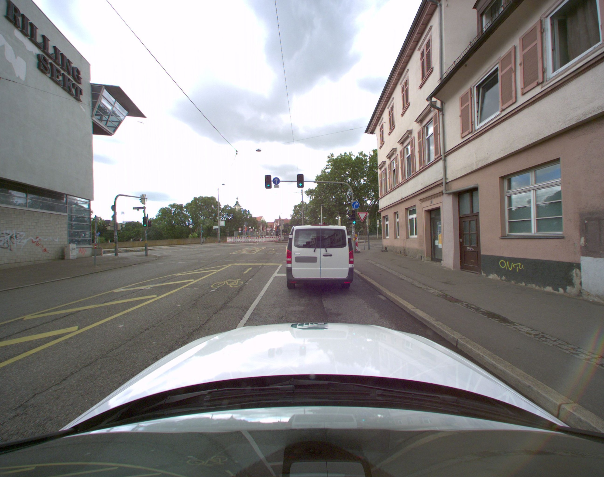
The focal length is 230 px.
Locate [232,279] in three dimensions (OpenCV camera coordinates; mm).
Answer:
(-2617, 1489, 7989)

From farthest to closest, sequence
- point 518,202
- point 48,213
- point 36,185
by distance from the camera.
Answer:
point 48,213 → point 36,185 → point 518,202

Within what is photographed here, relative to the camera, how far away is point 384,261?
39.8ft

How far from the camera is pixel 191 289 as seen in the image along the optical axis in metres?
6.61

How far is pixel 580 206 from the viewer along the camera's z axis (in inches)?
190

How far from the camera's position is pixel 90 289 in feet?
23.0

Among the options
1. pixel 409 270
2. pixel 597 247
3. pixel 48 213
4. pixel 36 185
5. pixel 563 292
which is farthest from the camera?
pixel 48 213

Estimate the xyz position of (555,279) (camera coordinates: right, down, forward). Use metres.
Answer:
(5.93, 0.99, 5.37)

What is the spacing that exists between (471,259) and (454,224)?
1.48m

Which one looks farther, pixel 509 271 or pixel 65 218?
pixel 65 218

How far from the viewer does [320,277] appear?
591 centimetres

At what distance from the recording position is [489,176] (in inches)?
282

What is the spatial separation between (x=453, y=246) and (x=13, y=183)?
23.7m

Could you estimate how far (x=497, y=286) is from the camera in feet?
20.2

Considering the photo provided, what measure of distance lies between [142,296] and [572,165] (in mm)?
10575

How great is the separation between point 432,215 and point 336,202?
3134cm

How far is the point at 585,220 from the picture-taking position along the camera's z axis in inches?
187

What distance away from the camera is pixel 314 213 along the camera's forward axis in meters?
48.8

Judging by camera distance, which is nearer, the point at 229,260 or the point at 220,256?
the point at 229,260

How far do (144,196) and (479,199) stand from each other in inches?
1278

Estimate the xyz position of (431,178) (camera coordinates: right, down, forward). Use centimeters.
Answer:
(586, -271, 1061)

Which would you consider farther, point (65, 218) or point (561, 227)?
point (65, 218)

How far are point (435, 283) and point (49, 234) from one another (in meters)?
23.1
